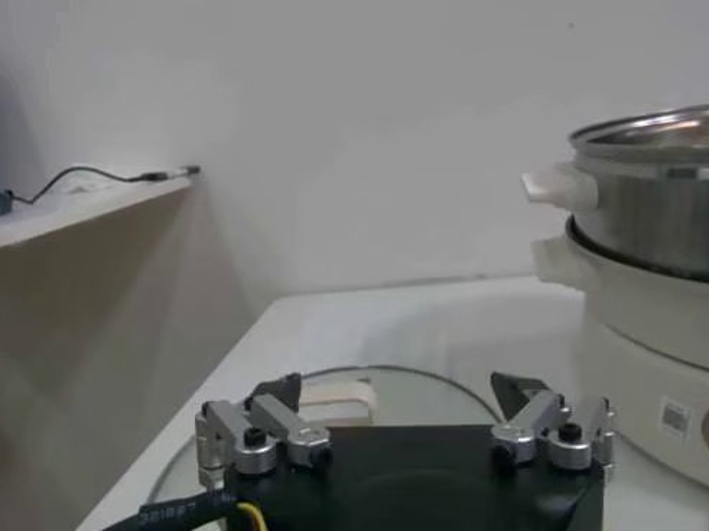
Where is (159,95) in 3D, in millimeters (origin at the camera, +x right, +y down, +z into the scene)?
(-290, -253, 718)

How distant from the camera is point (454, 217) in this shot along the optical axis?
0.686 metres

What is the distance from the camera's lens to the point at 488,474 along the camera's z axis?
0.148 m

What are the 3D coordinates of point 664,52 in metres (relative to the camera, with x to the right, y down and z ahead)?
(0.384, -0.263, 0.568)

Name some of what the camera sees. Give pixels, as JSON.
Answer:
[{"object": "glass lid", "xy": [383, 380]}]

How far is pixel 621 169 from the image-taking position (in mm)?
283

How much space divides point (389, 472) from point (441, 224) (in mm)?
568

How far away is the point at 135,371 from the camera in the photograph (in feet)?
2.899

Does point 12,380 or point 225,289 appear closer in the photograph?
point 225,289

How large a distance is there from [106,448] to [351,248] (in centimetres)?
67.2

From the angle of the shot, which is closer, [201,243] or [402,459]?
[402,459]

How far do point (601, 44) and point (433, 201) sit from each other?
0.287 meters

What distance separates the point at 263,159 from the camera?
71.7 centimetres

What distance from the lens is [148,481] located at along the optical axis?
1.326 ft

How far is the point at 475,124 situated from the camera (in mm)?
641

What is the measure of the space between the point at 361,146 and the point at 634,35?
0.371 m

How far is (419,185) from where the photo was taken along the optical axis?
682 mm

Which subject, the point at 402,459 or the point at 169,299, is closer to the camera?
the point at 402,459
